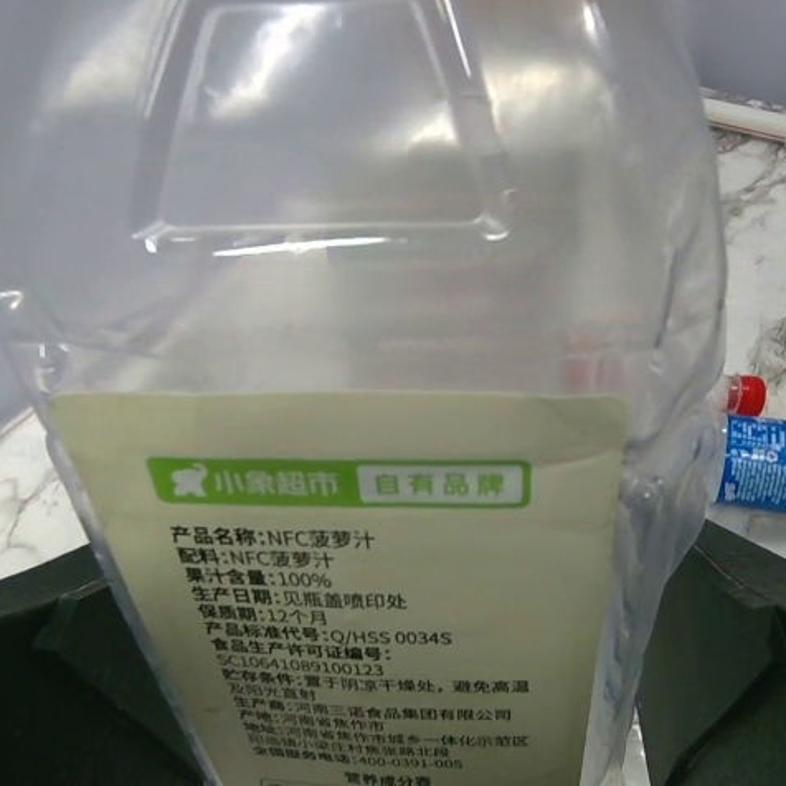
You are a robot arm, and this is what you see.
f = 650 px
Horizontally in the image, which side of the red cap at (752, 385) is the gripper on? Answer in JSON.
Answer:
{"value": "left"}
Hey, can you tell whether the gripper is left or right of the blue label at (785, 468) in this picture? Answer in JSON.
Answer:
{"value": "left"}
